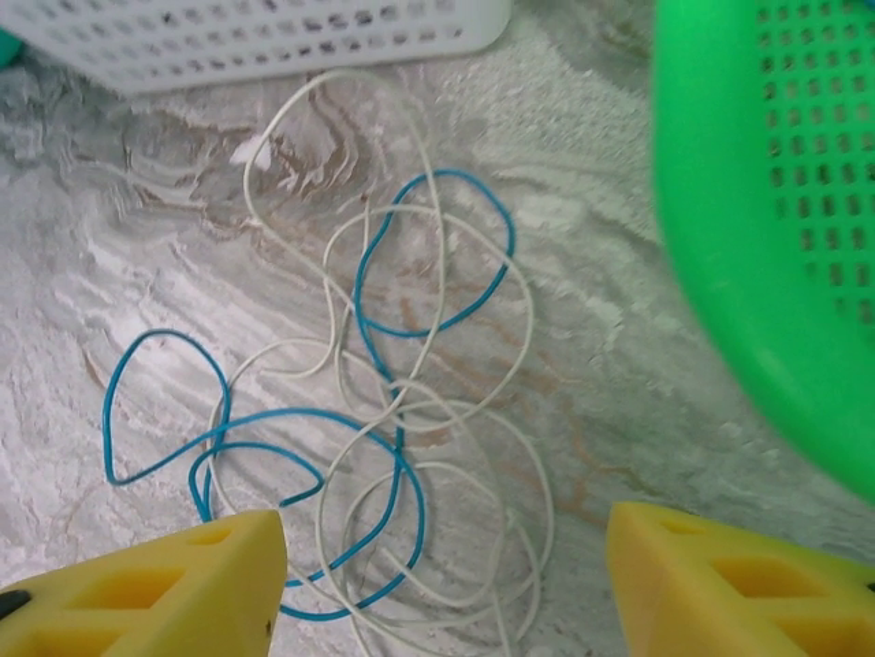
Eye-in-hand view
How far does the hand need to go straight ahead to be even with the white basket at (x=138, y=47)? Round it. about 0.18 m
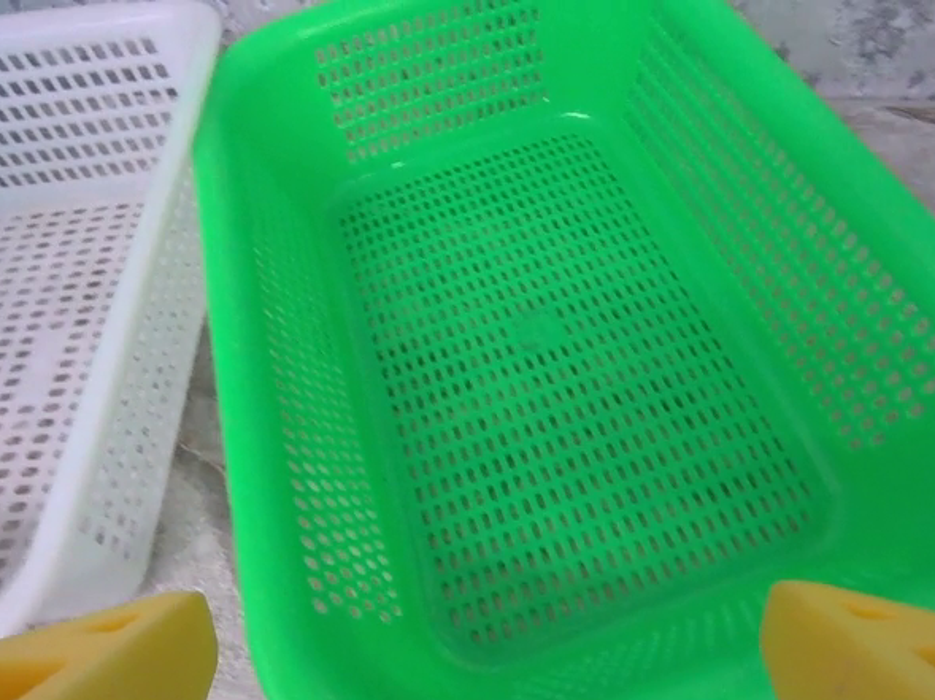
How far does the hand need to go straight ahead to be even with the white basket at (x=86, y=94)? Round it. about 0.35 m
